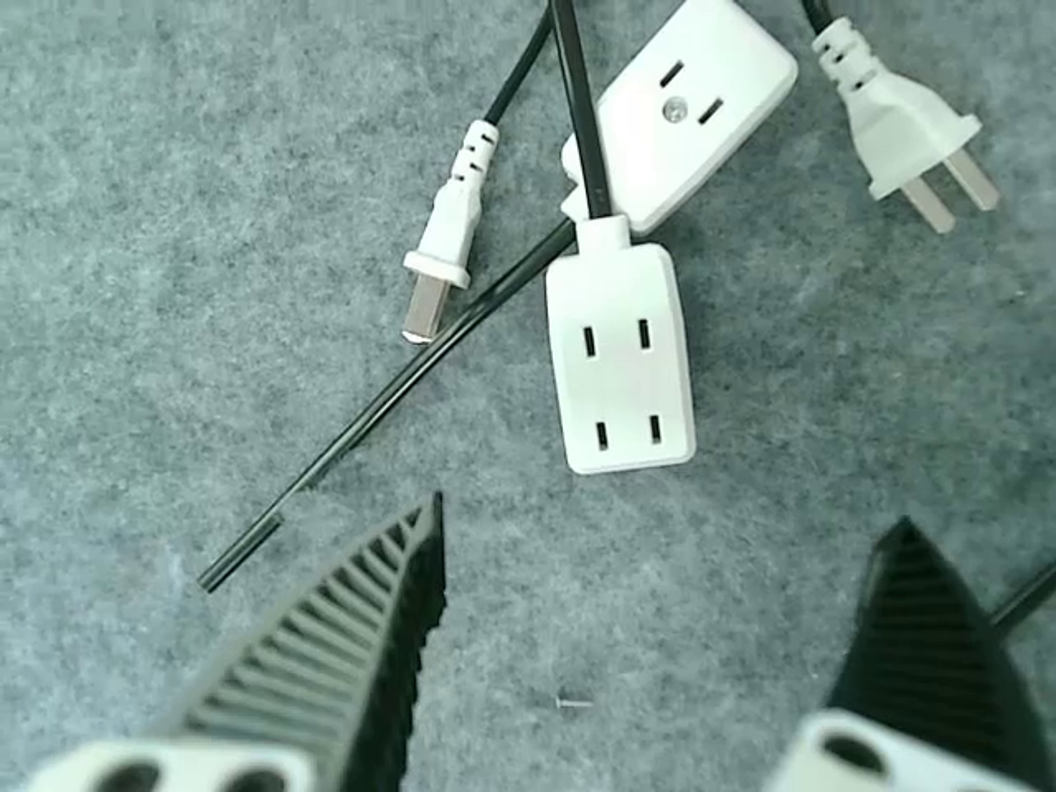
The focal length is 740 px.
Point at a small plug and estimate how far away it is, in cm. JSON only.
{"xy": [443, 273], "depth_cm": 17.4}
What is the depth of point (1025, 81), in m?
0.18
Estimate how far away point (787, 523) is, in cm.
18.5
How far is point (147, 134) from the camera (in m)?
0.20
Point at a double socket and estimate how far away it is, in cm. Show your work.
Location: (619, 358)
Edge pixels: (602, 219), (633, 468)
Size in pixels = sqrt((633 - 602)^2 + (468 - 219)^2) = 251 px
Physical size: about 5.6 cm
Depth = focal length * physical size / size in pixels = 740 * 5.6 / 251 = 16.5 cm
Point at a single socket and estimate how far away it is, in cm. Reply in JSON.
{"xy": [685, 108], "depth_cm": 16.5}
